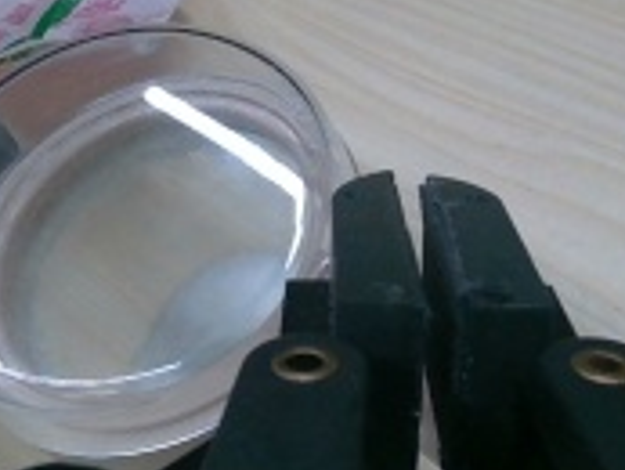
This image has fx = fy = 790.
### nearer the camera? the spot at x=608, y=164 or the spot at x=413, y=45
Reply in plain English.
The spot at x=608, y=164 is closer.

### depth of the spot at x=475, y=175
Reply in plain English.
It's roughly 0.245 metres from the lens.

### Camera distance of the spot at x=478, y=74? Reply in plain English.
It's 0.266 metres away.

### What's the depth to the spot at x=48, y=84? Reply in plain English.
Roughly 0.157 metres.

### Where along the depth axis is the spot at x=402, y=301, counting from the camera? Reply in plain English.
0.078 metres from the camera.

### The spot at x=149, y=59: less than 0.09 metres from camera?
no

